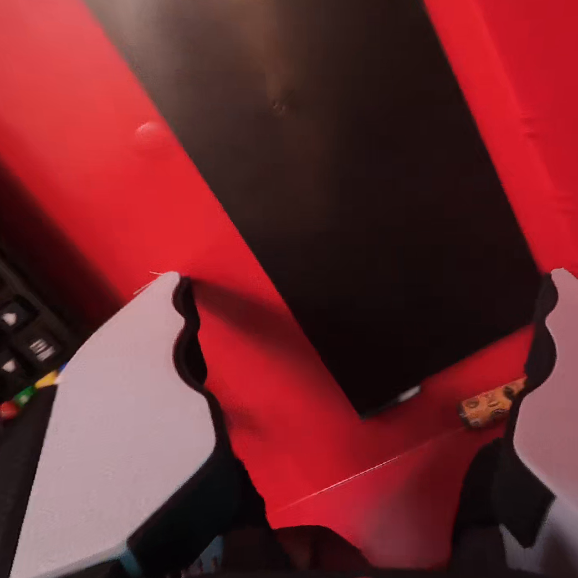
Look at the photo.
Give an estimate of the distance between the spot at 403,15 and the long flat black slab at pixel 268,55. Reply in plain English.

That's roughly 3.6 centimeters.

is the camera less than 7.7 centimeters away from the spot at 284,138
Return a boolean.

False

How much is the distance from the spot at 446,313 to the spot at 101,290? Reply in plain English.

~10.9 centimeters

